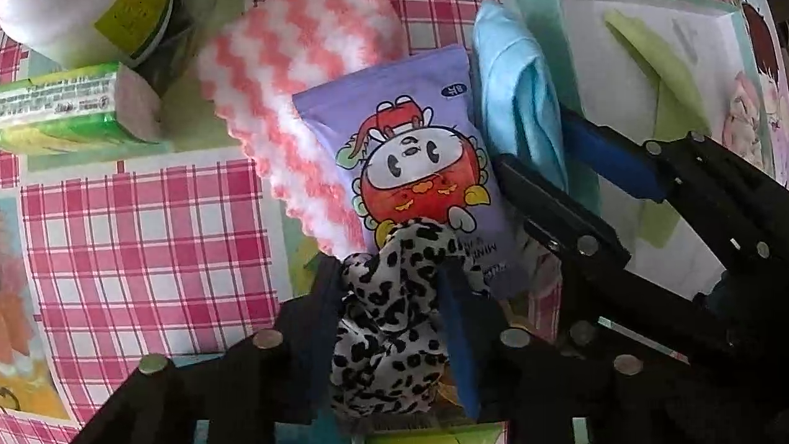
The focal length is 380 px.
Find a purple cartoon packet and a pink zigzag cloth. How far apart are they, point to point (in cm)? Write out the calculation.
Purple cartoon packet: pixel (399, 131), depth ≈ 12.2 cm
Pink zigzag cloth: pixel (337, 25), depth ≈ 13.7 cm
Offset in the image plane ≈ 4.9 cm
Depth offset = 13.7 − 12.2 = 1.5 cm
Straight-line distance = √(offset in the image plane² + depth offset²) = √(4.9² + 1.5²) = 5.1 cm
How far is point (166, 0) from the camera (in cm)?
11.8
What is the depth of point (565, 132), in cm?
14.0
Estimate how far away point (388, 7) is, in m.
0.148
